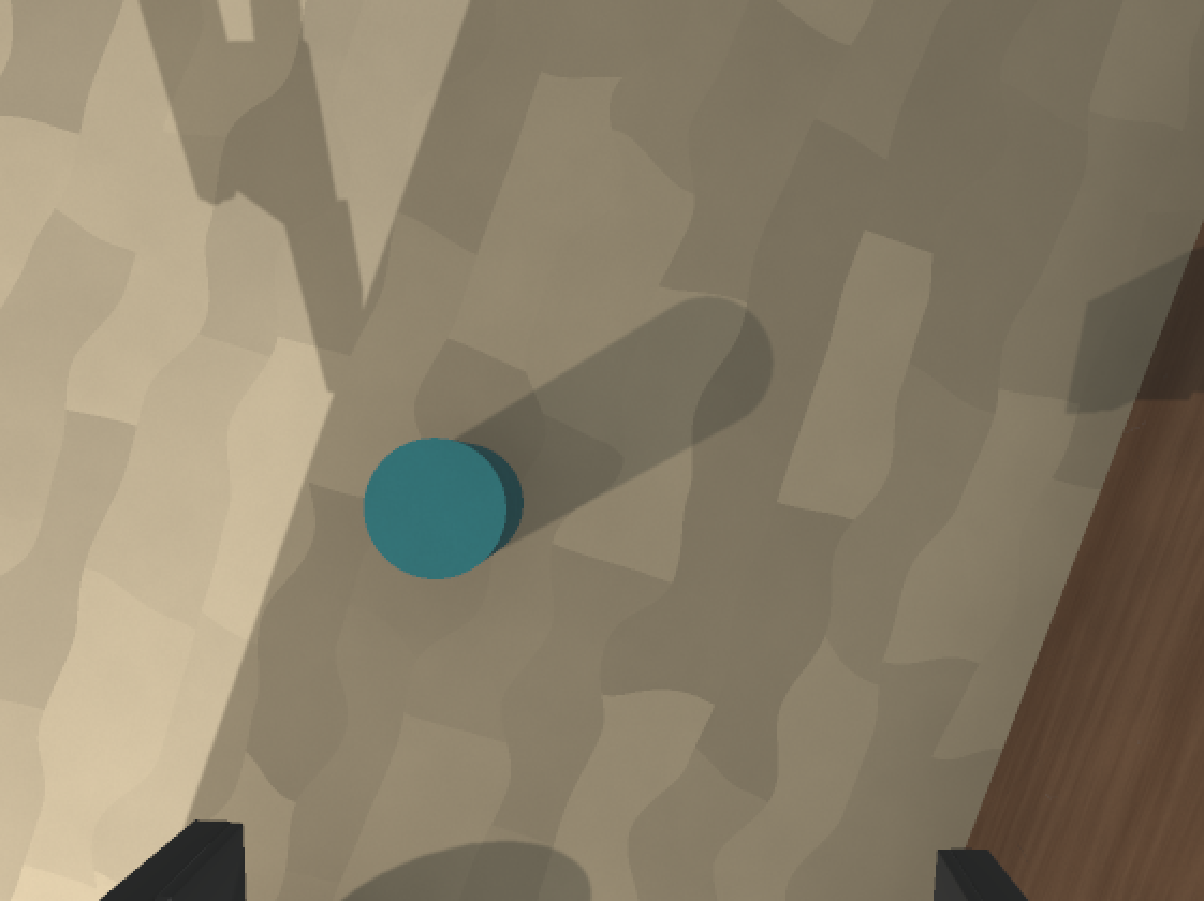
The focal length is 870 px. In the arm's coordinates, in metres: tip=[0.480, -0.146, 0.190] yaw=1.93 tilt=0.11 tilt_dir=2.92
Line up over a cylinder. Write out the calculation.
Cylinder: at (441, 507)
Spot straight below the gripper: (596, 713)
Offset right in the image ~ -0.036 m
Offset up in the image ~ 0.057 m
Image right, in the arm's axes = (cos(yaw), sin(yaw)) = (cos(1.93), sin(1.93)) = (-0.352, 0.936)
Image up, in the arm's axes = (-sin(yaw), cos(yaw)) = (-0.936, -0.352)
Move = offset right * image right + offset up * image up = -0.036 * (-0.352, 0.936) + 0.057 * (-0.936, -0.352) = (-0.041, -0.054) m
New position = tip + move = (0.480, -0.146) + (-0.041, -0.054) = (0.439, -0.200) m
Distance to move = sqrt((-0.041)**2 + (-0.054)**2) = 0.068 m
Lined up before moving (within 0.02 m)? 0.068 >= 0.02, so no
